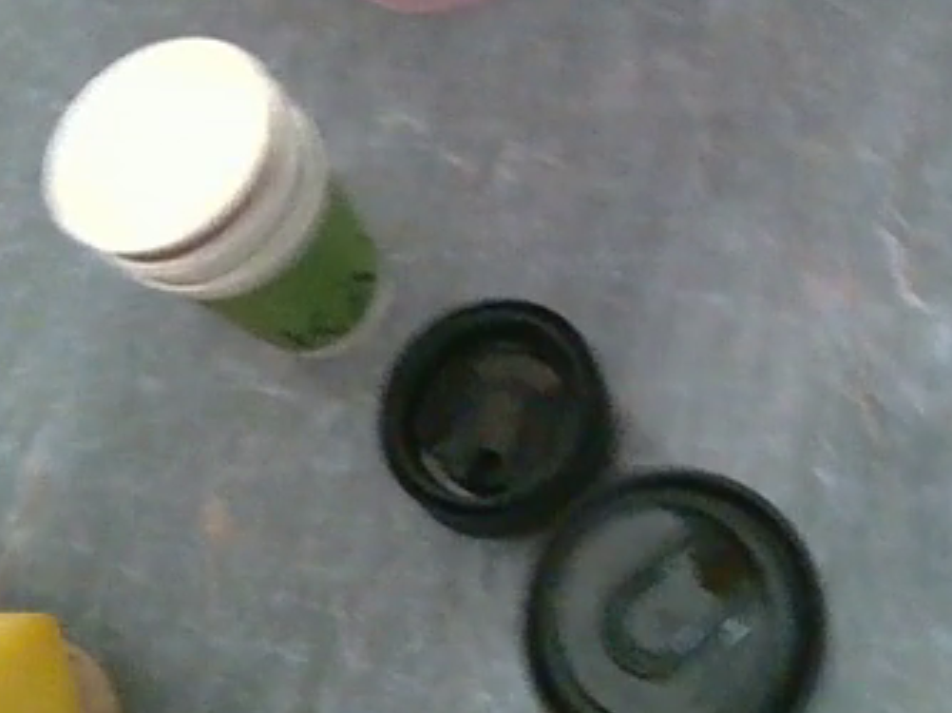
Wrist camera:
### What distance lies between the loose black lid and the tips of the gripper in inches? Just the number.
13.9

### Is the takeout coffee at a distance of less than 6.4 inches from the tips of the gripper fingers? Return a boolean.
False

